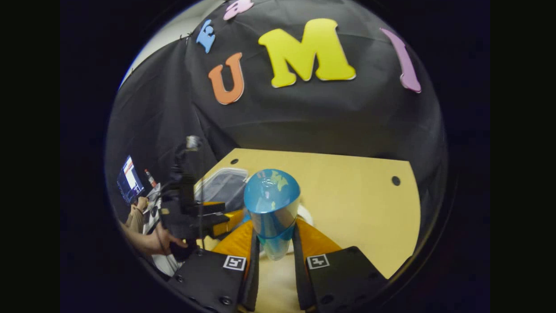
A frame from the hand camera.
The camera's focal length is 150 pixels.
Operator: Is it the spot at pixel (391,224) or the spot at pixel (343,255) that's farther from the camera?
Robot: the spot at pixel (391,224)
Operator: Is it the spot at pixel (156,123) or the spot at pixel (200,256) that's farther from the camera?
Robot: the spot at pixel (156,123)
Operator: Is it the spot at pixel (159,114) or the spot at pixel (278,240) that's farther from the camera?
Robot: the spot at pixel (159,114)
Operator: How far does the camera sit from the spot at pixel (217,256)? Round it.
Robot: 6 centimetres
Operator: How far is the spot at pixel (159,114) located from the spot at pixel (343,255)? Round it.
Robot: 107 centimetres
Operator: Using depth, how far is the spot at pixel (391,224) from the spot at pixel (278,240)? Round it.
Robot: 43 centimetres
